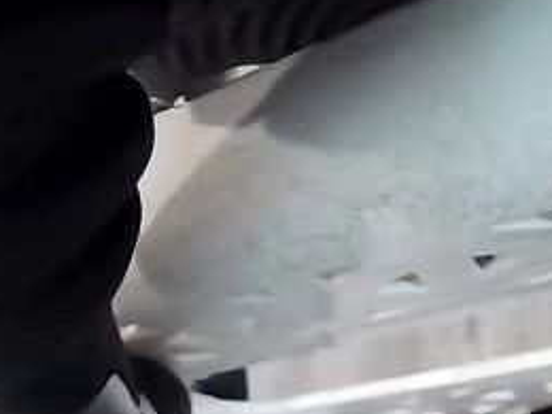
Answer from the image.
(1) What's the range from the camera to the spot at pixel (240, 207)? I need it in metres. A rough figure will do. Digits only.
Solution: 0.10
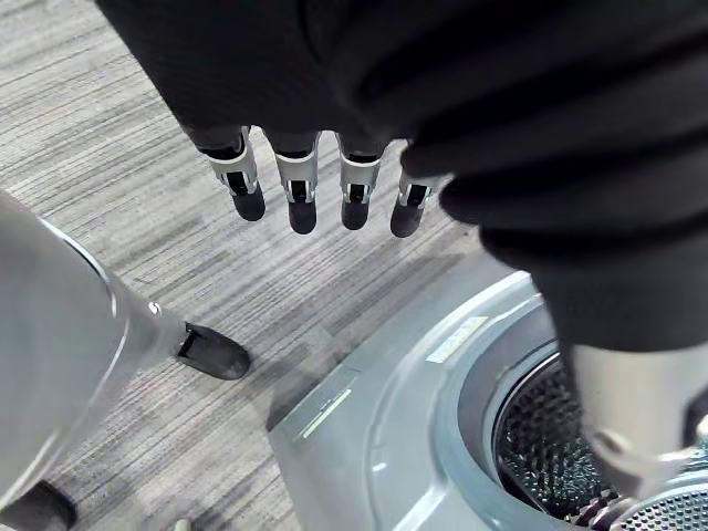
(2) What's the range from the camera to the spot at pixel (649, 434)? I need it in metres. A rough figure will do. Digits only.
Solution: 0.07
